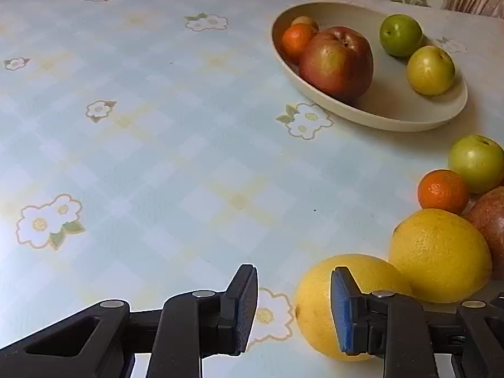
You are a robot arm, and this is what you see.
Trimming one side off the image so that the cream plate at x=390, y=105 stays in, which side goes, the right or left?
left

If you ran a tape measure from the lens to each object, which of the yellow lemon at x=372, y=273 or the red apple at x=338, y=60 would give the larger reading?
the red apple

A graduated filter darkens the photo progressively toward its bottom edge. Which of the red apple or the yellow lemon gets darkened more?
the yellow lemon

